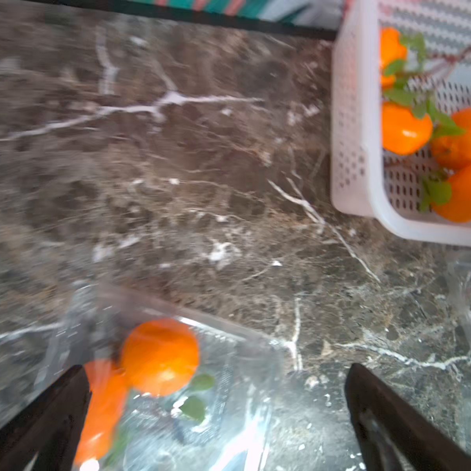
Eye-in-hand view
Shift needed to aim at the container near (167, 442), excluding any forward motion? 4.4 centimeters to the left and 19.1 centimeters down
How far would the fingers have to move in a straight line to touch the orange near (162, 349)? About 12.2 centimeters
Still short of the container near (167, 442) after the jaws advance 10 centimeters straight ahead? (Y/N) N
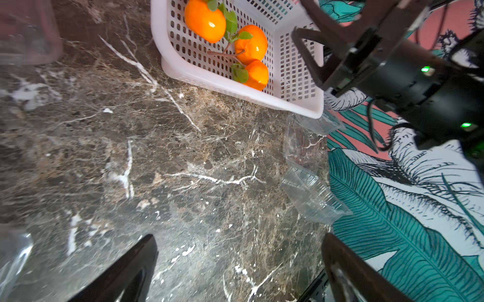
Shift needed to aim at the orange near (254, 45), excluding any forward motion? 3.0 centimeters to the right and 10.2 centimeters up
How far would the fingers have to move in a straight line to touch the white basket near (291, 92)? About 38.1 centimeters
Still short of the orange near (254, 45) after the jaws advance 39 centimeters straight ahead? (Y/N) N
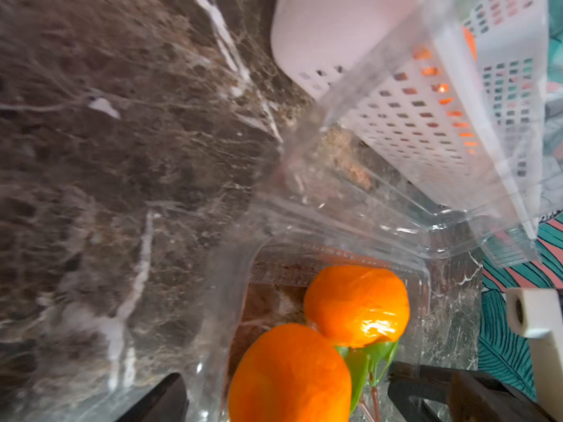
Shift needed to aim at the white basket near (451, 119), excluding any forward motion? 6.9 centimeters to the right and 7.5 centimeters up
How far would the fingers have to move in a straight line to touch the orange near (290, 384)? About 2.7 centimeters
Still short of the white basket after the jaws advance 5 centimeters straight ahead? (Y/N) Y
